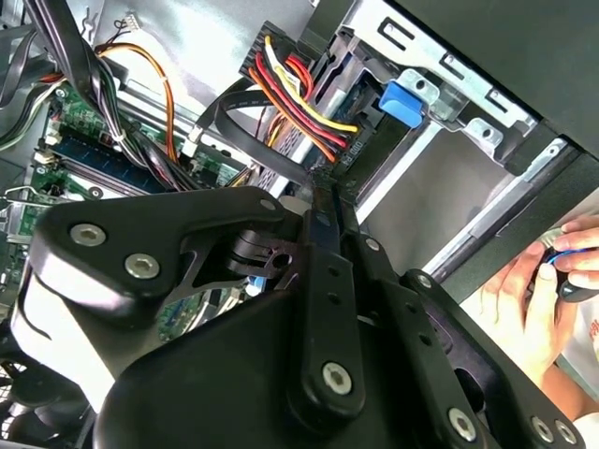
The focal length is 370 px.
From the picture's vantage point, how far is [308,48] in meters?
0.118

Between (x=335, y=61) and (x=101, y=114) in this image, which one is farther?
(x=101, y=114)

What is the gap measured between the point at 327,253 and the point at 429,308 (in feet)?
0.126

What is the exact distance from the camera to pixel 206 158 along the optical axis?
30.7 centimetres

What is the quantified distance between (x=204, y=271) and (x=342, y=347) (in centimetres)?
5.1

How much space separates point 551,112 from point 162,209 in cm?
13.3

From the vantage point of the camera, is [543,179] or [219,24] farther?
[219,24]

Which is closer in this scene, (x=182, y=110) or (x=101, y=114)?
(x=101, y=114)

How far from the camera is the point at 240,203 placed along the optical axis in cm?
10.5

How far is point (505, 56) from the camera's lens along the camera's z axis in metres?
0.119

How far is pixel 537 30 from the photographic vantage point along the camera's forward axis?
11.5 centimetres

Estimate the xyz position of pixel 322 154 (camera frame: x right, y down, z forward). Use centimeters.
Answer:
(1.0, -2.9, 15.7)

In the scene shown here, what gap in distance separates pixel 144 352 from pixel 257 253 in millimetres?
47

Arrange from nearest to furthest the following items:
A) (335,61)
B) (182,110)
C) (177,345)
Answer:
(177,345)
(335,61)
(182,110)

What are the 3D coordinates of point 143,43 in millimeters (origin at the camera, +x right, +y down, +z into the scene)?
(-112, -130, 267)

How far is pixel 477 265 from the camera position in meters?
0.167

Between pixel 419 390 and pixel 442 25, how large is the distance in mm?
104

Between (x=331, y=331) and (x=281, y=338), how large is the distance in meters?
0.011

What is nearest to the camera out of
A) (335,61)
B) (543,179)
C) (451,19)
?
(451,19)

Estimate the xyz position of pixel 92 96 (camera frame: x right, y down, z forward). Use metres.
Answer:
(-0.114, -0.070, 0.205)

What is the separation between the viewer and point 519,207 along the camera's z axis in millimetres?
153

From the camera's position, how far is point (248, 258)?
0.110m

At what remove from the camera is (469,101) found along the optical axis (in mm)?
147
